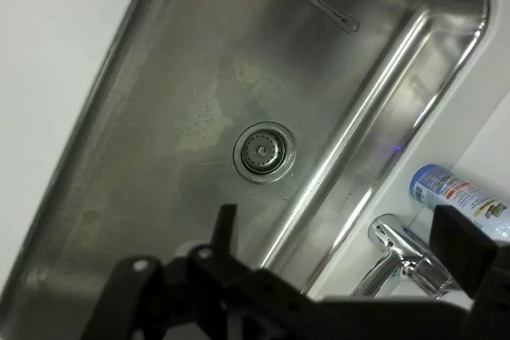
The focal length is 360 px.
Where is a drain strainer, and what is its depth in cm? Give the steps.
Position in the image: (264, 153)
Edge pixels: (233, 152), (294, 152)
Span in pixels = 294 − 233 = 61 px
Physical span ≈ 11.2 cm
Depth = focal length × physical span / span in pixels = 360 × 11.2 / 61 = 66.1 cm
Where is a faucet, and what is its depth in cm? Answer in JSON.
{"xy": [407, 262], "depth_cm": 51.0}
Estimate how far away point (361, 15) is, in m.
0.59
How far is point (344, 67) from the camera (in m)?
0.62
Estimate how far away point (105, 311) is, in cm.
8.9
